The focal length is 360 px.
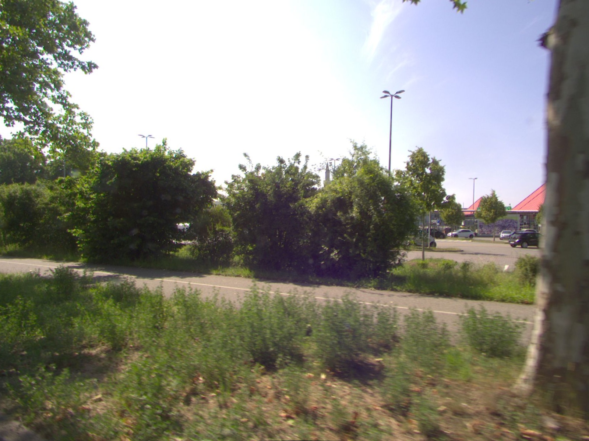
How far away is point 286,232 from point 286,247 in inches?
32.4

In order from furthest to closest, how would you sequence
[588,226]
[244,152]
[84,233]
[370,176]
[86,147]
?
[84,233] > [86,147] > [244,152] > [370,176] > [588,226]

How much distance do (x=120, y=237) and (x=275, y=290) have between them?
884cm

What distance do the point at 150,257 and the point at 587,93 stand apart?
1571 cm

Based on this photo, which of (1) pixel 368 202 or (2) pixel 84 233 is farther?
(2) pixel 84 233

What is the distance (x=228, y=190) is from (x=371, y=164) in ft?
16.9

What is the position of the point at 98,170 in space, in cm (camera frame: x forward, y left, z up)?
(1630, 874, 214)

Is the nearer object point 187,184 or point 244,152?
point 244,152

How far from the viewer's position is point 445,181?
18.3 meters

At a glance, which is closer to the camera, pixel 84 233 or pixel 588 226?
pixel 588 226

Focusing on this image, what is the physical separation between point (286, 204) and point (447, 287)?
599cm

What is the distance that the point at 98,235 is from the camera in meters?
15.3

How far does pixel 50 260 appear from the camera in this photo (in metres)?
17.0

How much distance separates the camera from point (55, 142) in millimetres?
14333

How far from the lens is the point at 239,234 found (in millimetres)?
12901

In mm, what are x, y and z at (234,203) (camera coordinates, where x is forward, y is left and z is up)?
(12371, 2037, 556)

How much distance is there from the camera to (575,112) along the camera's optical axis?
237 cm

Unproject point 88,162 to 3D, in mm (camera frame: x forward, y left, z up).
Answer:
(14375, 8084, 2191)

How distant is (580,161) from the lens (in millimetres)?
2378

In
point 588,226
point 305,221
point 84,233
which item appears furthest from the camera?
point 84,233

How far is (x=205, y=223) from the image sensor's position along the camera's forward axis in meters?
14.3

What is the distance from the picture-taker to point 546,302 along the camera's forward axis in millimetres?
7268

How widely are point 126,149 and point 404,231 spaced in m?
13.7
